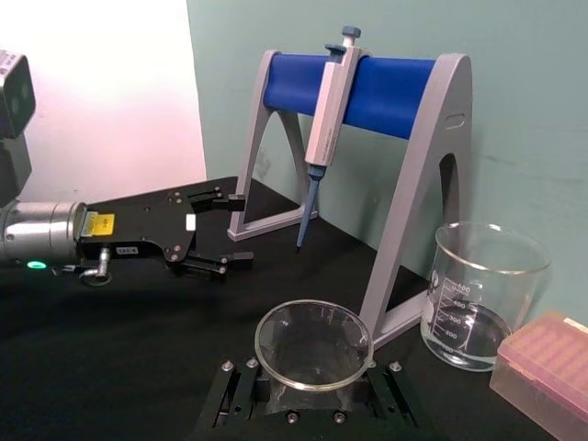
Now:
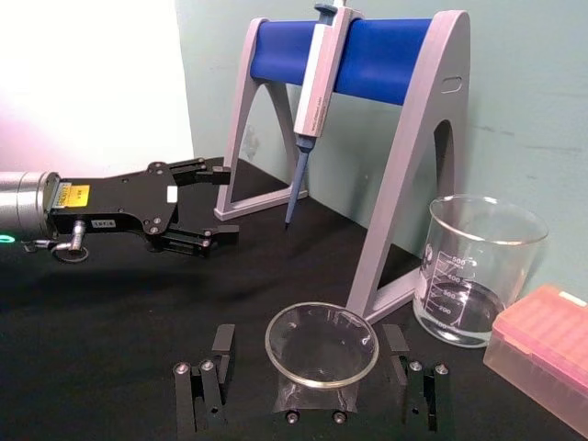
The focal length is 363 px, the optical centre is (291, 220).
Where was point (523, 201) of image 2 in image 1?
[527, 229]
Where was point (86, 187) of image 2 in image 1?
[111, 216]
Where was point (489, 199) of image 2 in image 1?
[493, 227]
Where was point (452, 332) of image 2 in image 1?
[459, 355]
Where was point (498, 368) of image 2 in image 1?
[504, 393]
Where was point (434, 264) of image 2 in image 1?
[440, 289]
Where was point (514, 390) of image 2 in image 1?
[519, 415]
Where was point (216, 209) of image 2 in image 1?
[229, 230]
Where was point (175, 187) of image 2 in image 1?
[193, 216]
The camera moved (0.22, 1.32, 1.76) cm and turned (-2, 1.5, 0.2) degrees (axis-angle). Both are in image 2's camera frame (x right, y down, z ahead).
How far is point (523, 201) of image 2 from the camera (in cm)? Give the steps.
Match in image 1: (527, 229)
Lens distortion: small
Corrected for the turn = (527, 229) rotated by (2, -1.5, -0.2) degrees = (514, 215)
Parallax in y = 215 - 201 = 14 px
Pixels from centre = 215 - 220 = -5 px
Depth = (focal length * move down - pixels from centre * move ahead) / parallax = (363 * 1.32 - (-5) * 1.76) / 14 = (479.16 - (-8.8)) / 14 = 487.96 / 14 = 34.9 cm
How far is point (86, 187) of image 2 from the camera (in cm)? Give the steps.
Match in image 1: (111, 216)
Lens distortion: small
Corrected for the turn = (111, 216) rotated by (2, -1.5, -0.2) degrees = (99, 204)
Parallax in y = 204 - 187 = 17 px
Pixels from centre = 204 - 220 = -16 px
Depth = (focal length * move down - pixels from centre * move ahead) / parallax = (363 * 1.32 - (-16) * 1.76) / 17 = (479.16 - (-28.16)) / 17 = 507.32 / 17 = 29.8 cm
